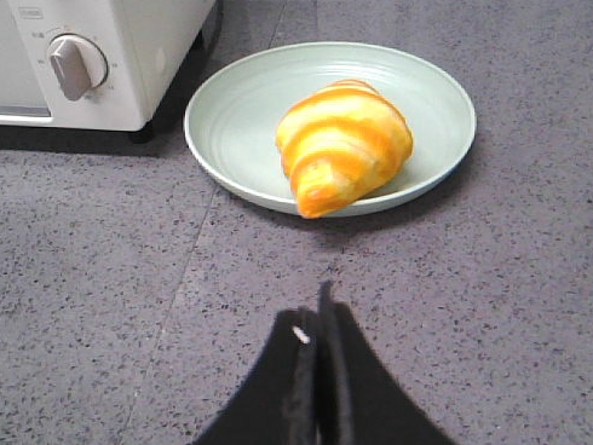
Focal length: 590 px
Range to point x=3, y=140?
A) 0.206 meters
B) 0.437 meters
B) 0.437 meters

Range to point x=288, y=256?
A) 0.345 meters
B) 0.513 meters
A) 0.345 meters

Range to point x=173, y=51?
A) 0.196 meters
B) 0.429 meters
B) 0.429 meters

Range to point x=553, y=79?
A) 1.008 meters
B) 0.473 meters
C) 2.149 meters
B) 0.473 meters

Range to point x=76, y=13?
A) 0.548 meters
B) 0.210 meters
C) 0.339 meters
C) 0.339 meters

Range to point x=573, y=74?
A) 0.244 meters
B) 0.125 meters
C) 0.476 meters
C) 0.476 meters

